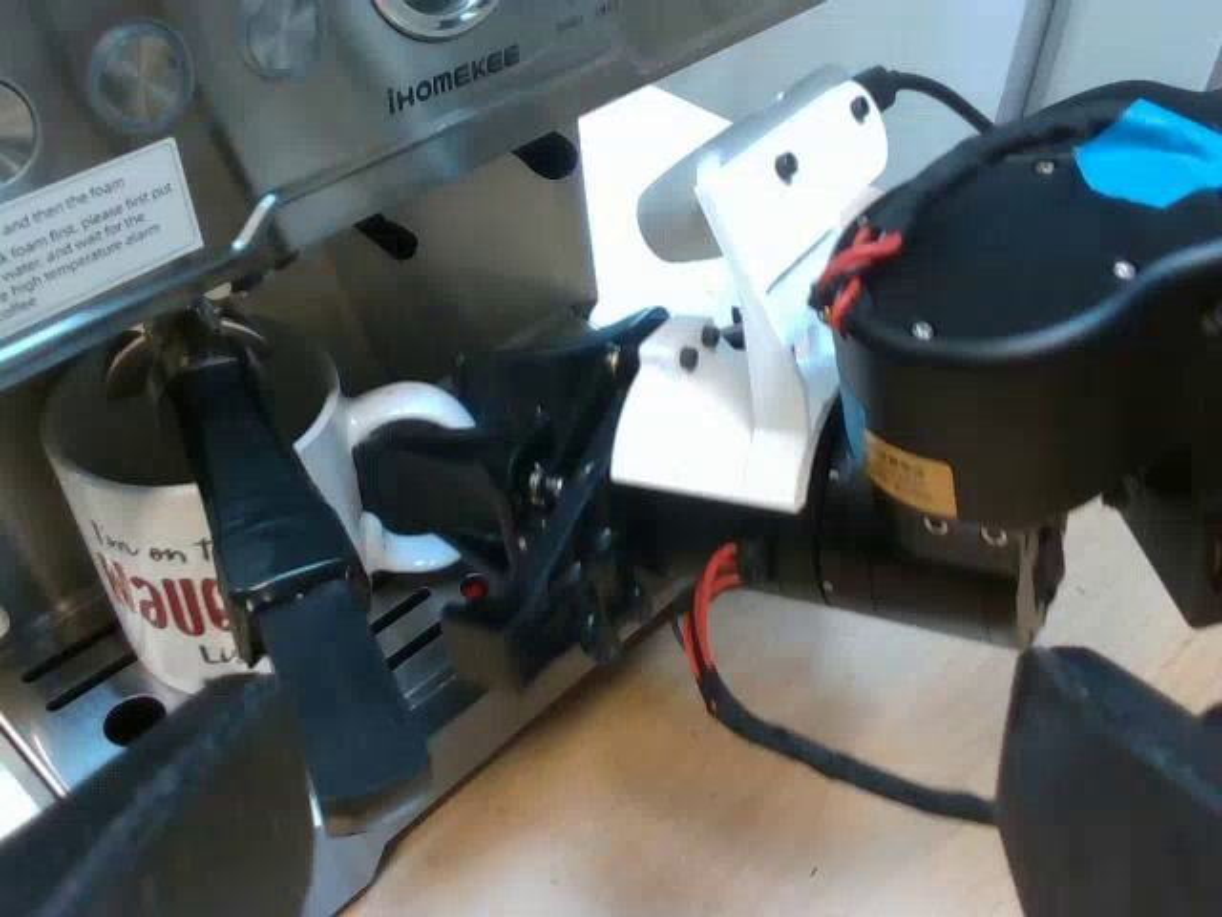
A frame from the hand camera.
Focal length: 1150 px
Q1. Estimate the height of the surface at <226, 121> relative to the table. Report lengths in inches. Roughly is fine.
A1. 10

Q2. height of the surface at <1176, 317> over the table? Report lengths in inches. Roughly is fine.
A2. 10

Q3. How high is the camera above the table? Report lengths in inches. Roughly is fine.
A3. 14

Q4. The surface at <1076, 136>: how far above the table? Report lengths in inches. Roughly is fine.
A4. 10

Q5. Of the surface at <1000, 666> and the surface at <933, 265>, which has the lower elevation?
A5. surface at <1000, 666>

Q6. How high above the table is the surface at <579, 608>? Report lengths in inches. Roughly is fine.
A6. 6

